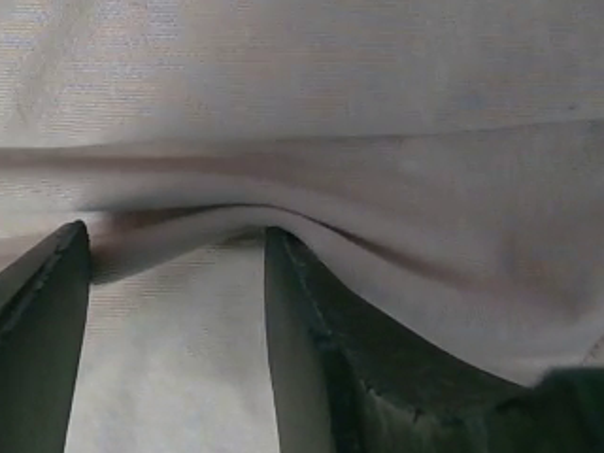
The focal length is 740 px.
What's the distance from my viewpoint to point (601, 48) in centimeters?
Approximately 12 cm.
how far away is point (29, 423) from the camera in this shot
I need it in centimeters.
Looks like 10 cm.
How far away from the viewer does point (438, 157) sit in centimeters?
Estimated at 14 cm.
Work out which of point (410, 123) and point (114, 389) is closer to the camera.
Pretty sure it's point (410, 123).
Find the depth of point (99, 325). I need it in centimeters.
It's 17 cm away.
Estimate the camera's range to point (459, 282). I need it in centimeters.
Close to 15 cm.
